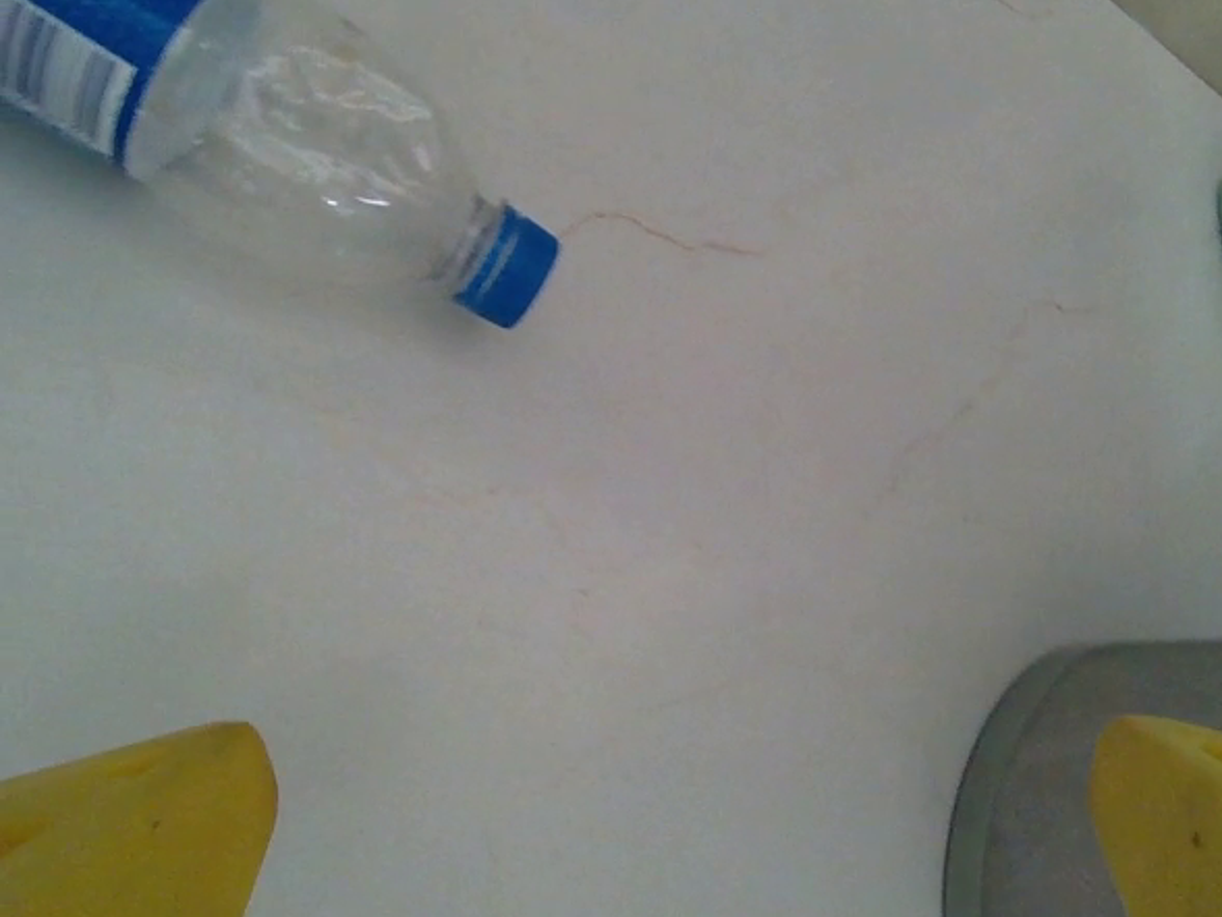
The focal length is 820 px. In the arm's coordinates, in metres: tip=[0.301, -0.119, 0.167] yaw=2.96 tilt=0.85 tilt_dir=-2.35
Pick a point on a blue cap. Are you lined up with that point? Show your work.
Blue cap: pixel (509, 279)
Spot straight below the gripper: (376, 700)
Error right in the image ≈ 0.018 m
Error up in the image ≈ 0.109 m
Image right, in the arm's axes = (cos(yaw), sin(yaw)) = (cos(2.96), sin(2.96)) = (-0.984, 0.181)
Image up, in the arm's axes = (-sin(yaw), cos(yaw)) = (-0.181, -0.984)
Move = error right × image right + error up × image up = 0.018 × (-0.984, 0.181) + 0.109 × (-0.181, -0.984) = (-0.037, -0.104) m
New position = tip + move = (0.301, -0.119) + (-0.037, -0.104) = (0.264, -0.223) m
Length of the move = √((-0.037)² + (-0.104)²) = 0.110 m
Lined up (within 0.02 m)? 0.110 ≥ 0.02, so no
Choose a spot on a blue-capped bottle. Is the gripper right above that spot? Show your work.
Blue-capped bottle: pixel (233, 96)
Spot straight below the gripper: (376, 700)
Error right in the image ≈ -0.051 m
Error up in the image ≈ 0.133 m
Image right, in the arm's axes = (cos(yaw), sin(yaw)) = (cos(2.96), sin(2.96)) = (-0.984, 0.181)
Image up, in the arm's axes = (-sin(yaw), cos(yaw)) = (-0.181, -0.984)
Move = error right × image right + error up × image up = -0.051 × (-0.984, 0.181) + 0.133 × (-0.181, -0.984) = (0.026, -0.140) m
New position = tip + move = (0.301, -0.119) + (0.026, -0.140) = (0.327, -0.259) m
Length of the move = √(0.026² + (-0.140)²) = 0.142 m
Lined up (within 0.02 m)? 0.142 ≥ 0.02, so no
